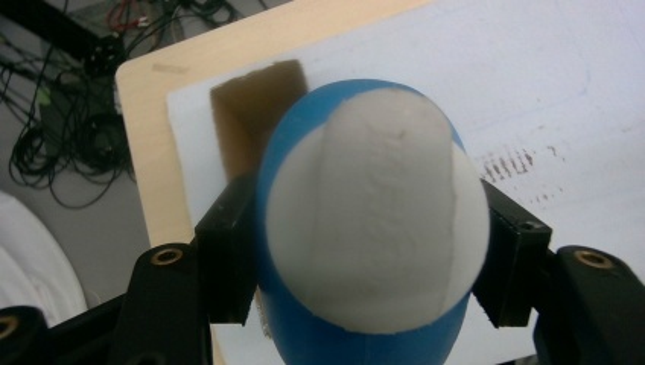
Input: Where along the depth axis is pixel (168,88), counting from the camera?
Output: 539 millimeters
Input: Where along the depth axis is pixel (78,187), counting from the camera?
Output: 1268 millimeters
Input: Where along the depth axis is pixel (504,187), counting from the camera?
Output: 442 millimeters
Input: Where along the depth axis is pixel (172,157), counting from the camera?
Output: 523 millimeters
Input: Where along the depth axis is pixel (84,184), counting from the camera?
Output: 1264 millimeters
